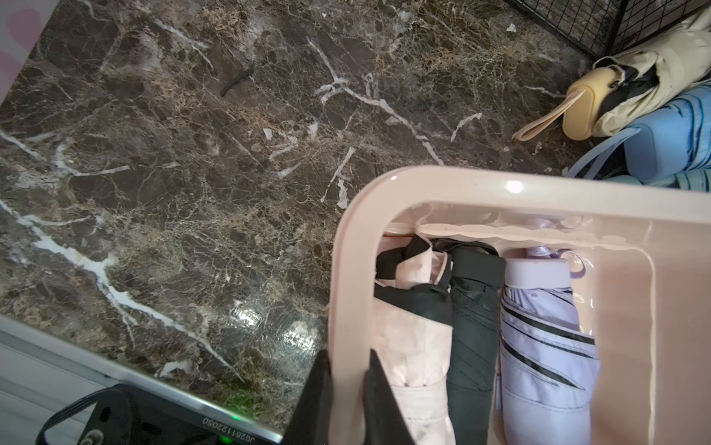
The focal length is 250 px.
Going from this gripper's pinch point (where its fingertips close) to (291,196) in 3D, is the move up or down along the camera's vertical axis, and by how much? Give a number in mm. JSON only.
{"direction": "up", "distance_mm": 71}

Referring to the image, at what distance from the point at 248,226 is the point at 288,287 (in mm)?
60

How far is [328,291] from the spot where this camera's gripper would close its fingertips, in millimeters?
126

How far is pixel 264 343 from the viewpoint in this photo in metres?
0.213

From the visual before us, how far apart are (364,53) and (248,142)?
0.130 metres

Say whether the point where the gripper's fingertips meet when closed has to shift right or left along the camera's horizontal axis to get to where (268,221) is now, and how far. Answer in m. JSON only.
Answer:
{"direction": "left", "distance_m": 0.069}

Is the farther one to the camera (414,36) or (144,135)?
(414,36)

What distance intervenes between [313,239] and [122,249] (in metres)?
0.157

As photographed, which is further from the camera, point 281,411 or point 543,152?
point 543,152

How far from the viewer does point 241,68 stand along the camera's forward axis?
218 mm

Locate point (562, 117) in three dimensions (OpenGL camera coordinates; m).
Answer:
(0.213, 0.097, -0.246)

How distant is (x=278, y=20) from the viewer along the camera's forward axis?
222mm

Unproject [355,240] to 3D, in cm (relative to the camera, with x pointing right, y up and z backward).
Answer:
(0.3, -0.6, -8.1)

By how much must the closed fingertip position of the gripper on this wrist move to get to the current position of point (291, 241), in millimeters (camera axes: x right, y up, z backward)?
(-49, 34, -123)

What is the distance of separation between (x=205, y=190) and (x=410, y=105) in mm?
196

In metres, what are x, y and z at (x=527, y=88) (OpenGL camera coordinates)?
(0.176, 0.123, -0.243)

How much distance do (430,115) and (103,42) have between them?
287 millimetres

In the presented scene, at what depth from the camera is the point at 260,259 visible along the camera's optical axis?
215 mm

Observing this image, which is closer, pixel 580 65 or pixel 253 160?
pixel 253 160

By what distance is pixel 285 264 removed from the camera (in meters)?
0.217

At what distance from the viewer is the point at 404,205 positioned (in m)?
0.083

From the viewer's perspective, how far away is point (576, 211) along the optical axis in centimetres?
9.0

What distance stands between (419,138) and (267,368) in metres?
0.233

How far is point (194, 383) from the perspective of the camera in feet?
0.679

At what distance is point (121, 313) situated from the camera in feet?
0.667
